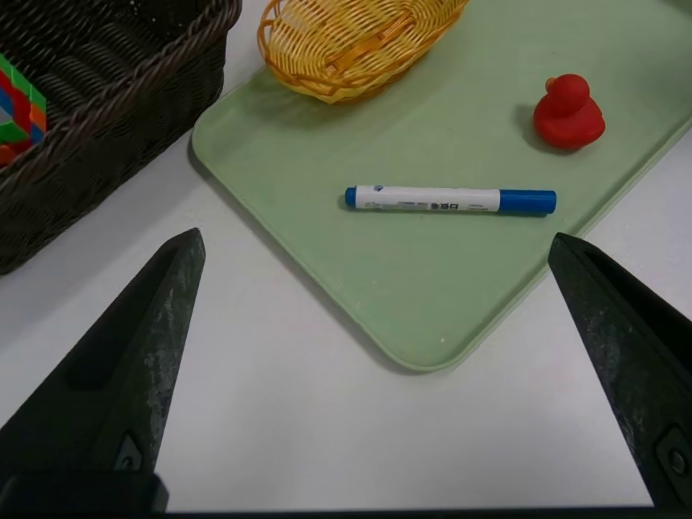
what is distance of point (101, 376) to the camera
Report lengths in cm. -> 7.5
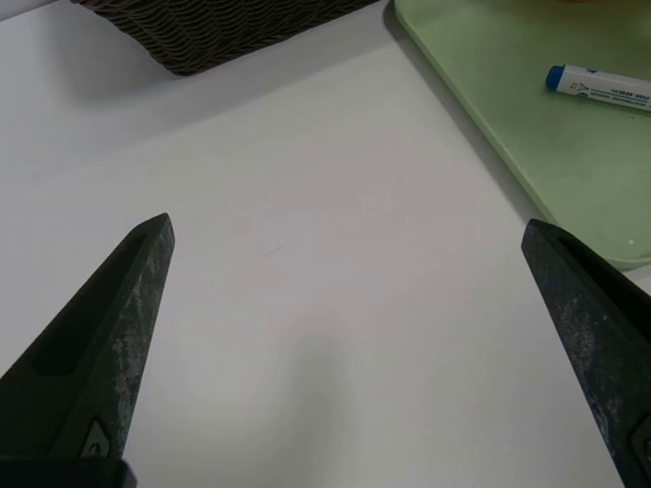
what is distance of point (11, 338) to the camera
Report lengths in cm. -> 27.3
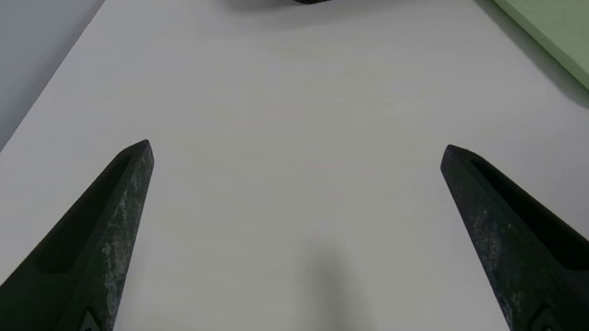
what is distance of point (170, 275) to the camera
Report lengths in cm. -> 19.8
